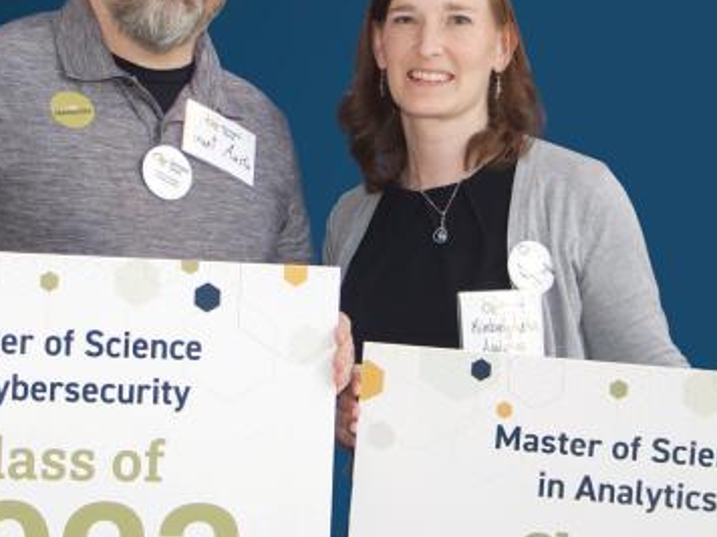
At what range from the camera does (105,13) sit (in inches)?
85.1

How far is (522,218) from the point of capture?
227cm

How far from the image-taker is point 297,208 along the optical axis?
7.61ft

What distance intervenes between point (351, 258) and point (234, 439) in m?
0.57

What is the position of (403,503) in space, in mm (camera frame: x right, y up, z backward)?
(61, -322, -1898)

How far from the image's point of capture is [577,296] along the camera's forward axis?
2.26 metres

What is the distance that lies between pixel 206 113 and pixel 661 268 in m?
1.54

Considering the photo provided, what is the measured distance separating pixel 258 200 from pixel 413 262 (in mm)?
283

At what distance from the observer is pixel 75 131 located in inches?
79.8

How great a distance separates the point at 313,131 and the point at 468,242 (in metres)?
1.14

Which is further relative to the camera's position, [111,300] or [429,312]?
[429,312]

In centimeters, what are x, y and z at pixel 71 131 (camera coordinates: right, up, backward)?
(-42, 20, -202)

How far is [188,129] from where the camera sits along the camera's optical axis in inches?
82.5

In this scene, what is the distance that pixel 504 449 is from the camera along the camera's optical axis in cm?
190

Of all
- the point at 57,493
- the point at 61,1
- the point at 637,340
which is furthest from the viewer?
the point at 61,1

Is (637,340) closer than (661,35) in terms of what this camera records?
Yes

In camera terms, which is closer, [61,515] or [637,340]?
[61,515]

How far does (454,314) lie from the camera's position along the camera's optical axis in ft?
7.31

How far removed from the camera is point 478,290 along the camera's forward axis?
2.22m

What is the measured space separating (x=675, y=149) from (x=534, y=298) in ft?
4.06

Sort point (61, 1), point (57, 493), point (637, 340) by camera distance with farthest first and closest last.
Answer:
point (61, 1) → point (637, 340) → point (57, 493)

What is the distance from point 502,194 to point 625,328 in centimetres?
30

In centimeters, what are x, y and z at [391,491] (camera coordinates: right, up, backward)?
(4, -31, -190)
